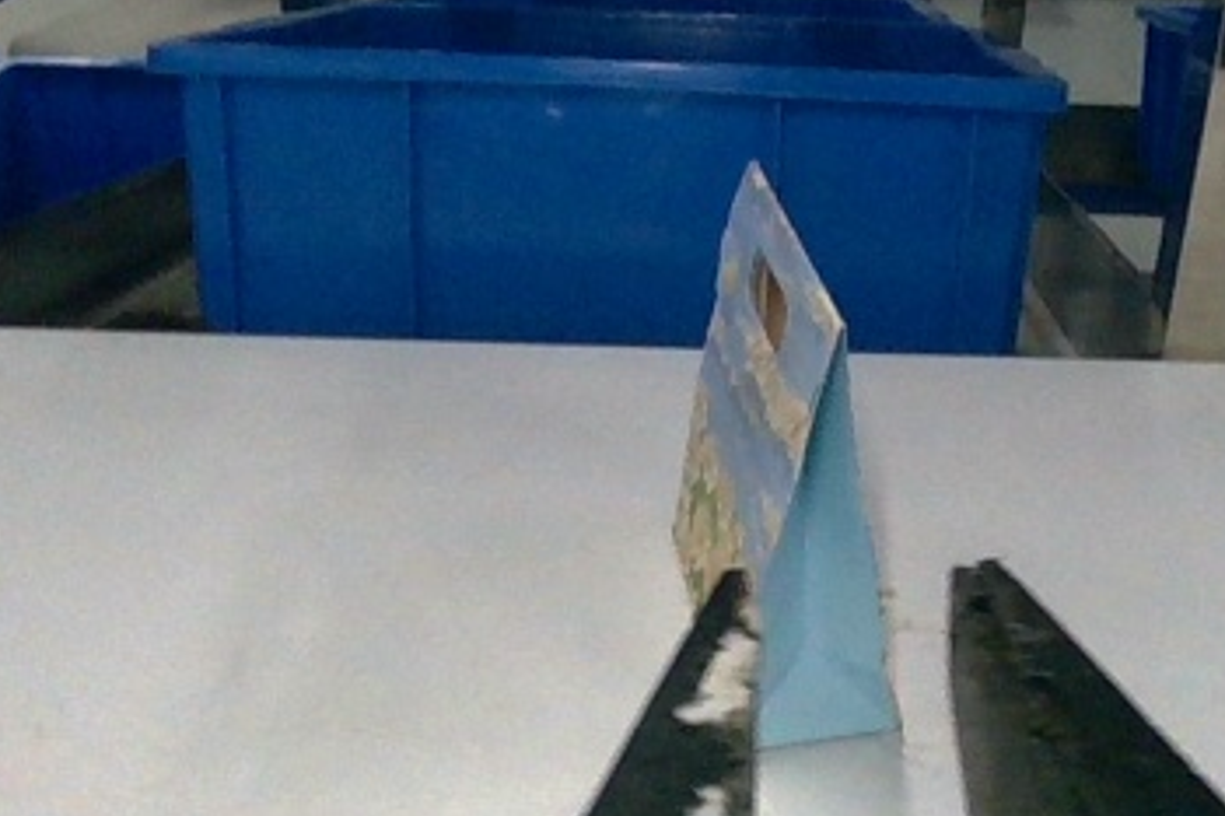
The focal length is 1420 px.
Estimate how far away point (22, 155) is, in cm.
149.8
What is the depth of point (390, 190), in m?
0.729
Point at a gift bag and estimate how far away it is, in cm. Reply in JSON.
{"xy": [768, 488], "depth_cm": 43.2}
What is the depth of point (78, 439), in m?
0.606
